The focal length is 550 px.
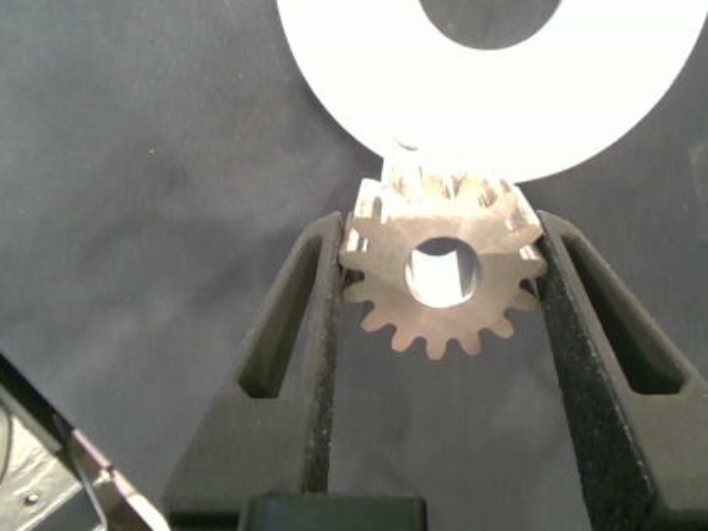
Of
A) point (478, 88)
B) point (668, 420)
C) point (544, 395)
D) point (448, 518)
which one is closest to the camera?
point (668, 420)

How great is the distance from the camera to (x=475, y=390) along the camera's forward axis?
219 mm

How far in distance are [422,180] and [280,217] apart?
10.6 cm

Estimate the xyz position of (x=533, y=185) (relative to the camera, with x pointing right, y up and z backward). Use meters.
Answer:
(0.064, 0.028, -0.191)

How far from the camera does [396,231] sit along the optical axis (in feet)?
0.342

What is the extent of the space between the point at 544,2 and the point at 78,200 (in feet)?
0.593

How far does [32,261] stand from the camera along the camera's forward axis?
221 millimetres

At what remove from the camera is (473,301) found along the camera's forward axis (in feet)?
0.362

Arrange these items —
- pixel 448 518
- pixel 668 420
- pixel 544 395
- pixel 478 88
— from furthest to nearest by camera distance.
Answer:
pixel 448 518 > pixel 544 395 > pixel 478 88 > pixel 668 420

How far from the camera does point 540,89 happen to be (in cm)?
17.4

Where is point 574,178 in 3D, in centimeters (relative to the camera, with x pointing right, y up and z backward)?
(7.8, 3.1, -18.9)

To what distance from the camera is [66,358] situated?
23.3 cm

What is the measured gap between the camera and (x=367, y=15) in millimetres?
174

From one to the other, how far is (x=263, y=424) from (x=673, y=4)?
17.6cm

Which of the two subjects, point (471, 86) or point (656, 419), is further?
point (471, 86)

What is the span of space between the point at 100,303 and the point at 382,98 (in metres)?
0.138

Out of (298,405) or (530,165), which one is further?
(530,165)

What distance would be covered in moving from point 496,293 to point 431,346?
0.061ft

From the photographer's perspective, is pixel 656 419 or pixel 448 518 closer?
pixel 656 419

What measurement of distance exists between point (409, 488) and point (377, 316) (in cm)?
15.1

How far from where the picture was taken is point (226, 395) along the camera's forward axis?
0.076 metres

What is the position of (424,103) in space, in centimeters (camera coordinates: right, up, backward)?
(2.4, 5.4, -18.0)

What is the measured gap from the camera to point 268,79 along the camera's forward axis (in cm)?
19.0
